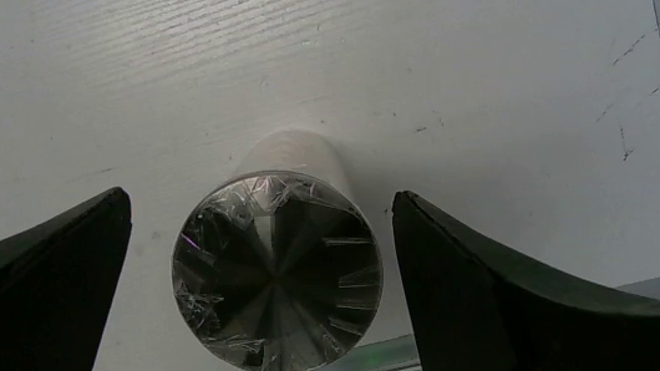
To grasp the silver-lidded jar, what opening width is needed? 2.6 inches
